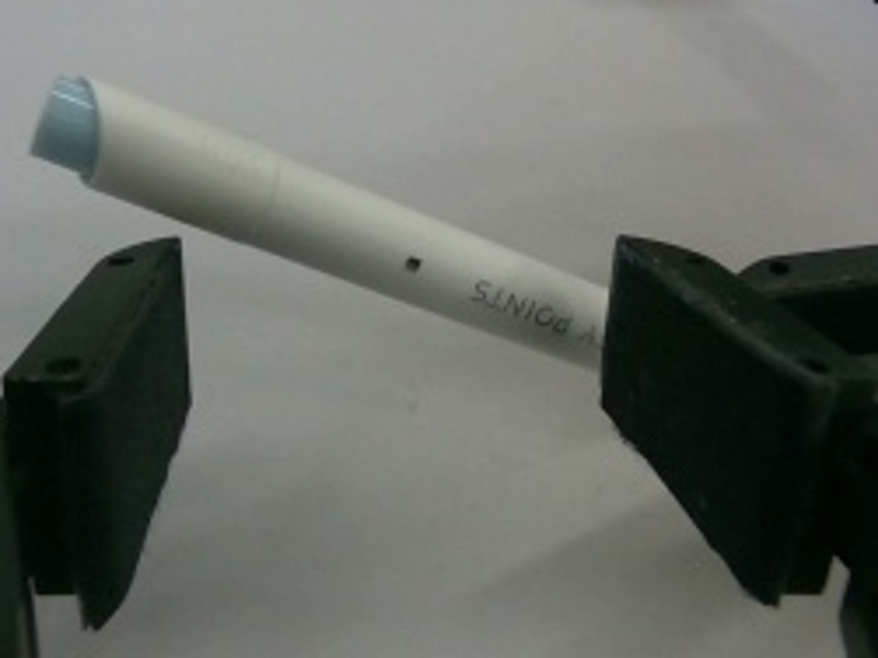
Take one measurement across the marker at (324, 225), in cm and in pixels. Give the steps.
Actual size: about 1.2 cm
Edge pixels: (308, 267), (342, 183)
Size in the image = sqrt((342 - 308)^2 + (267 - 183)^2) = 91 px
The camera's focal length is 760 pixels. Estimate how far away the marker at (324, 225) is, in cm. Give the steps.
Distance from the camera = focal length * actual size / size in the image = 760 * 1.2 / 91 = 10.0 cm
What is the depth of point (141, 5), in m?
0.232
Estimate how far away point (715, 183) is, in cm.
27.9
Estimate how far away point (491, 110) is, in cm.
26.0
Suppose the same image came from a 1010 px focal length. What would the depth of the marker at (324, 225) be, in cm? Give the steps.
Distance from the camera = focal length * actual size / size in the image = 1010 * 1.2 / 91 = 13.3 cm
